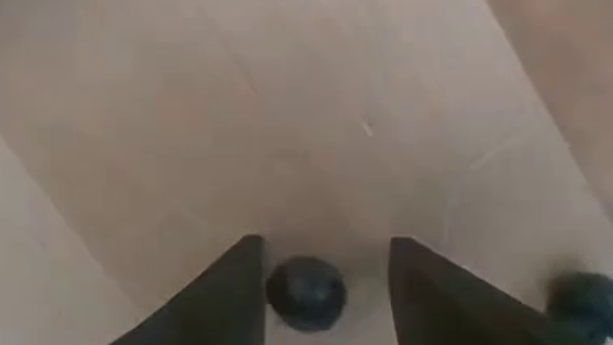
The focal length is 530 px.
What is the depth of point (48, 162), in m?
0.106
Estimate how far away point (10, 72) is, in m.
0.103
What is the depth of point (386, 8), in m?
0.102
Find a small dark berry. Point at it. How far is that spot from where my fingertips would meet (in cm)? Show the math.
Where the fingertips would meet: pixel (338, 272), depth ≈ 10.9 cm
Small dark berry: pixel (303, 291), depth ≈ 10.7 cm
Forward = object depth − fingertip depth = 10.7 − 10.9 = -0.2 cm
Right of the fingertips ≈ -0.7 cm
Down from the fingertips ≈ 0.4 cm
Straight-line distance = √(forward² + right² + down²) = √((-0.2)² + (-0.7)² + 0.4²) = 0.8 cm
